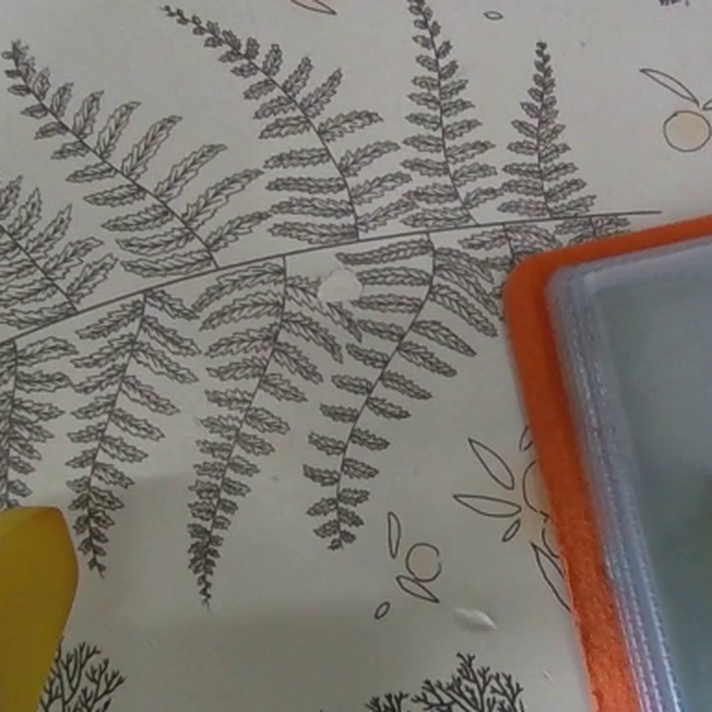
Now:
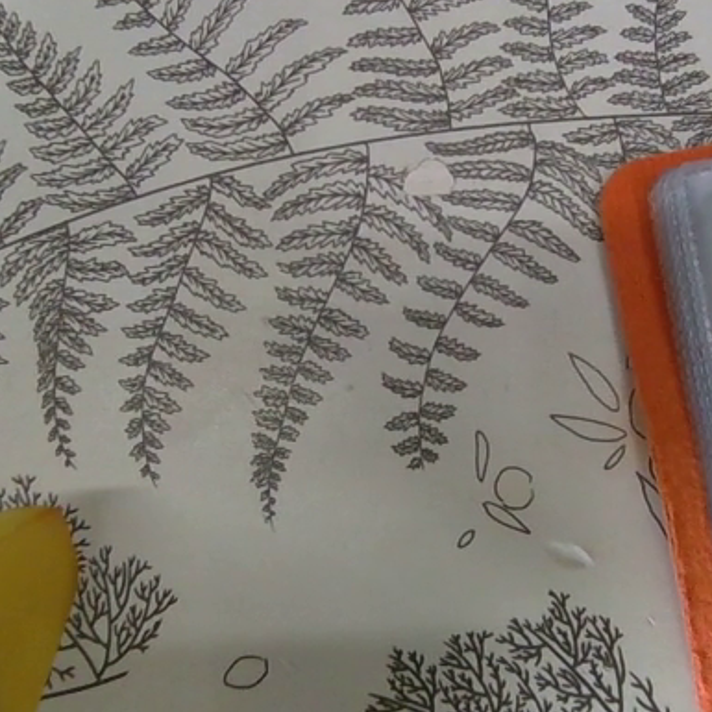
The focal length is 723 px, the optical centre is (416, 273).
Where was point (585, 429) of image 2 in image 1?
[484, 507]
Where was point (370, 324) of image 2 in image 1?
[291, 420]
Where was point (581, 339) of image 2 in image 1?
[479, 426]
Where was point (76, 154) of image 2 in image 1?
[21, 275]
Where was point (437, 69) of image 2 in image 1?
[344, 186]
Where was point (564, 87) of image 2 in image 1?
[459, 198]
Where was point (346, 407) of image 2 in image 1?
[272, 496]
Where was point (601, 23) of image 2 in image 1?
[490, 138]
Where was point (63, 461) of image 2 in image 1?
hidden
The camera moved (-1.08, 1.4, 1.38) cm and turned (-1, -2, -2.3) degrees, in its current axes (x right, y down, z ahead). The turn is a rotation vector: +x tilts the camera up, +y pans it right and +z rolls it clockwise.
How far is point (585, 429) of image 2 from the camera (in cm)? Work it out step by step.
Same point in image 1: (484, 507)
Lens distortion: small
Corrected for the turn = (484, 507) rotated by (1, 2, 2.3) degrees = (500, 497)
Parallax in x = 500 − 585 = -85 px
Pixels from centre = 500 − 416 = 84 px
Depth = (focal length × move right − pixels from centre × move ahead) ÷ parallax = (723 × (-1.08) − 84 × 1.38) ÷ (-85) = (-780.84 − 115.92) ÷ (-85) = -896.76 ÷ (-85) = 10.6 cm
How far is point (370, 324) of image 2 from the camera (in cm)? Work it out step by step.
Same point in image 1: (291, 420)
Lens distortion: small
Corrected for the turn = (291, 420) rotated by (1, 2, 2.3) degrees = (312, 402)
Parallax in y = 402 − 324 = 78 px
Pixels from centre = 402 − 273 = 129 px
Depth = (focal length × move down − pixels from centre × move ahead) ÷ parallax = (723 × 1.4 − 129 × 1.38) ÷ 78 = (1012.2 − 178.02) ÷ 78 = 834.18 ÷ 78 = 10.7 cm
